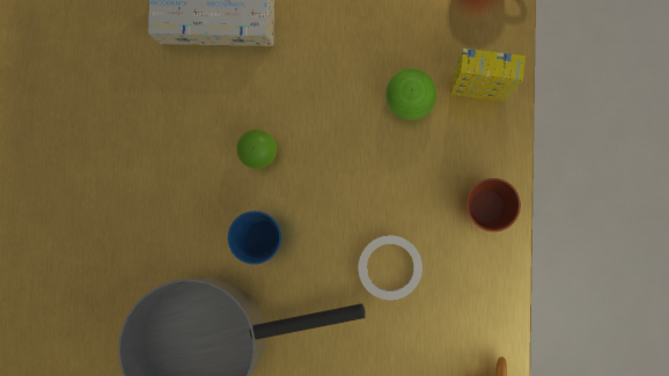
Looking at this photo, would you say the box at (486, 74) is nearer to the camera than the spot at (498, 207)? (yes/no)
Answer: yes
If you stretched a string from the box at (486, 74) straight to the spot at (119, 347), how long would it be? I need it in centimeters. Number only.
Answer: 67
what depth is the spot at (484, 86) at
I need it in centimeters. Number only.
Answer: 117
